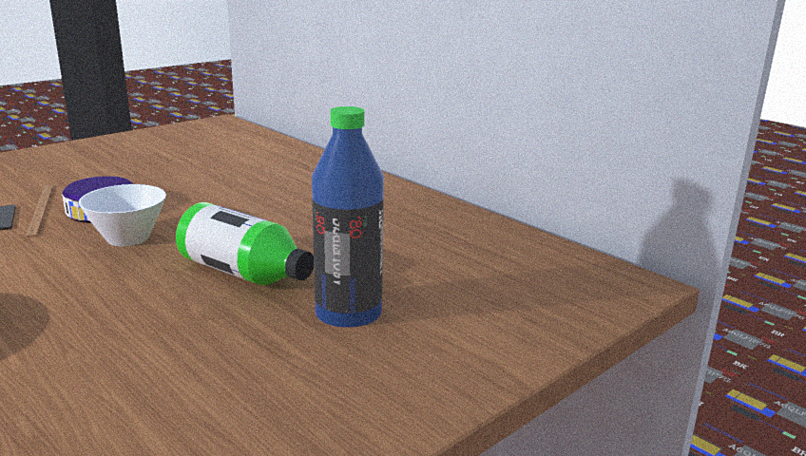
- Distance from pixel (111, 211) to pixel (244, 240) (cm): 24.0 cm
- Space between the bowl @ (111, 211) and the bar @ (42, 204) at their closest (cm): 7.3 cm
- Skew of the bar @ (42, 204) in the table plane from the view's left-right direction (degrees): 72 degrees
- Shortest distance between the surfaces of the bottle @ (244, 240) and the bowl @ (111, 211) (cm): 6.3 cm
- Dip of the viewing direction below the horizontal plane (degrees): 23 degrees
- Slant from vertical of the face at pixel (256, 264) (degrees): 3 degrees
